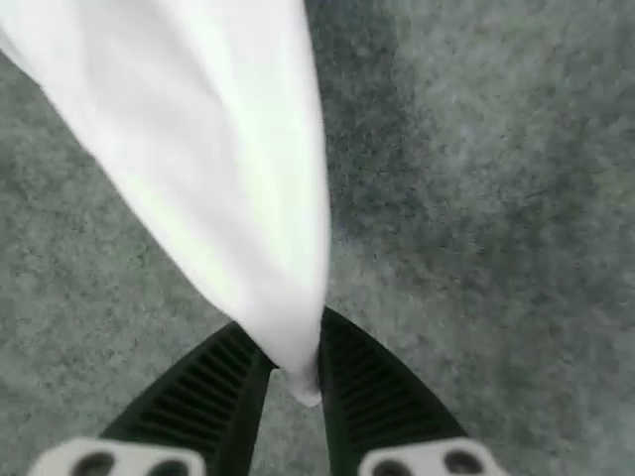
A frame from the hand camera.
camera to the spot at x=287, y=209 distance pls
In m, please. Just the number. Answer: 0.129
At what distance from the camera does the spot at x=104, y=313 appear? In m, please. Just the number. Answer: 0.189
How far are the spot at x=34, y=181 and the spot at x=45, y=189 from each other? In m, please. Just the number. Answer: 0.005
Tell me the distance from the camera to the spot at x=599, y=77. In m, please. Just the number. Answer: 0.173
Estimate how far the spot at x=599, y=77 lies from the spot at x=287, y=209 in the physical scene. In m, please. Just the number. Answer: 0.136
